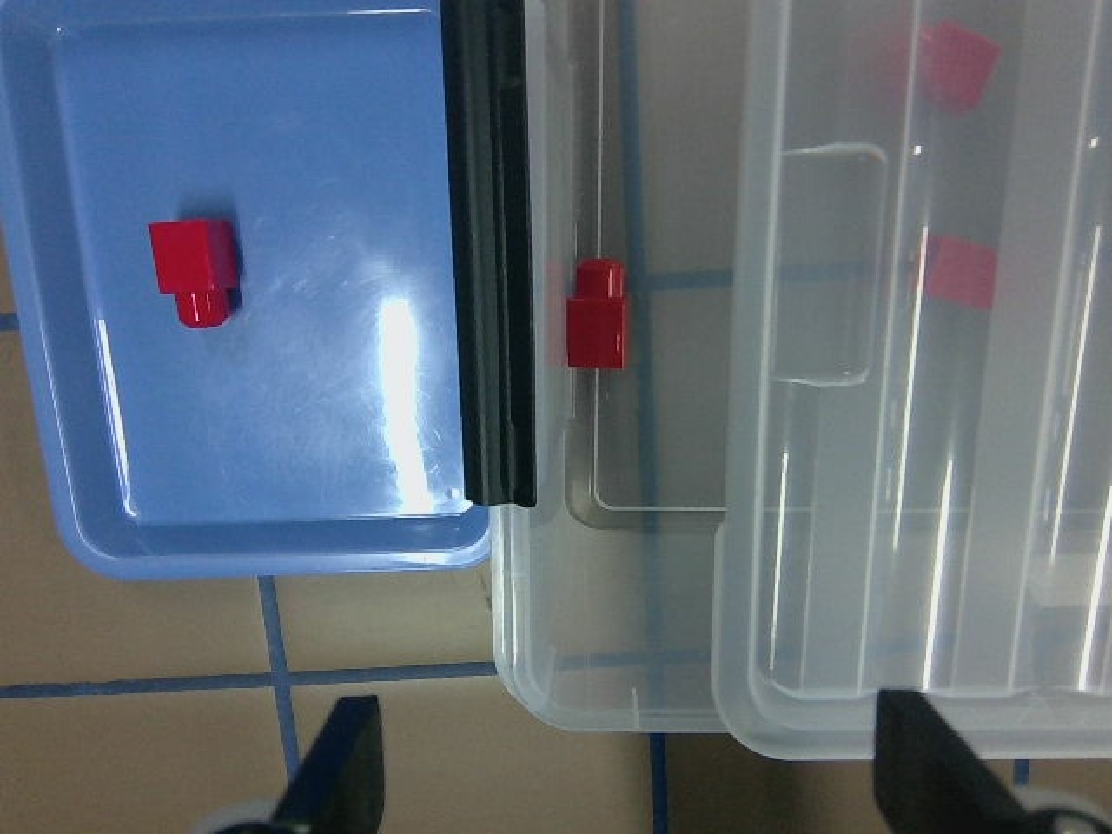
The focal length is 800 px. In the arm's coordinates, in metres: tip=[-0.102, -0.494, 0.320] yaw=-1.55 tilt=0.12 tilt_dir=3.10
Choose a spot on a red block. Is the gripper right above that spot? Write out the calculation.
Red block: pixel (195, 251)
Where the gripper would land: (585, 396)
Gap right in the image ~ -0.209 m
Gap up in the image ~ 0.086 m
Image right, in the arm's axes = (cos(yaw), sin(yaw)) = (cos(-1.55), sin(-1.55)) = (0.021, -1.000)
Image up, in the arm's axes = (-sin(yaw), cos(yaw)) = (1.000, 0.021)
Move = gap right * image right + gap up * image up = -0.209 * (0.021, -1.000) + 0.086 * (1.000, 0.021) = (0.082, 0.211) m
Target = tip + move = (-0.102, -0.494) + (0.082, 0.211) = (-0.020, -0.283) m
Length of the move = sqrt(0.082**2 + 0.211**2) = 0.226 m
Lined up (within 0.02 m)? 0.226 >= 0.02, so no
